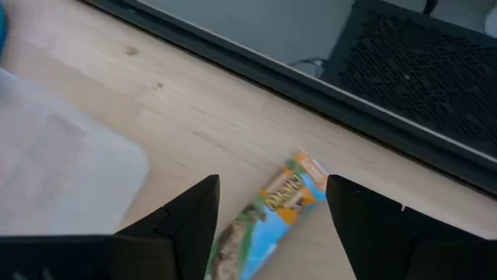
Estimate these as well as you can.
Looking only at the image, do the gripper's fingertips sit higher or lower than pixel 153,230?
Higher.

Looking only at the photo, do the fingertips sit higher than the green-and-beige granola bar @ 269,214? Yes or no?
Yes.

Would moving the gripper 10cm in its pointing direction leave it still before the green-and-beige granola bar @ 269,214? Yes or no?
No.

